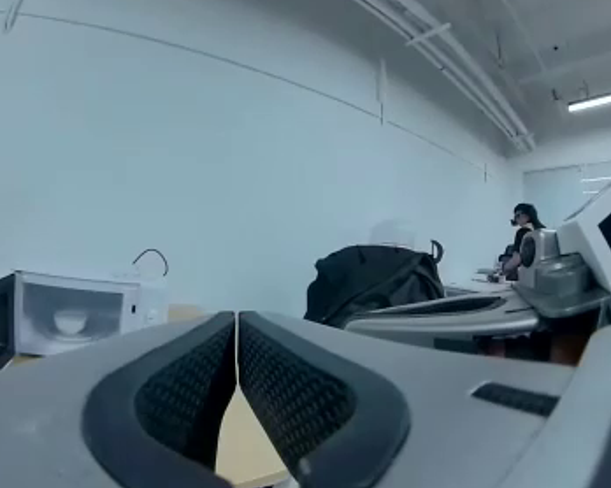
Query: Depth of point (x=330, y=208) from the viewer?
Result: 69.3 in
Query: Tell which is farther away: point (x=88, y=107) or the small bowl. Write 'missing' for anything that's not in the picture.
Result: point (x=88, y=107)
Query: Tell me how far it is between point (x=164, y=139) and point (x=174, y=269).
Result: 24.8 in
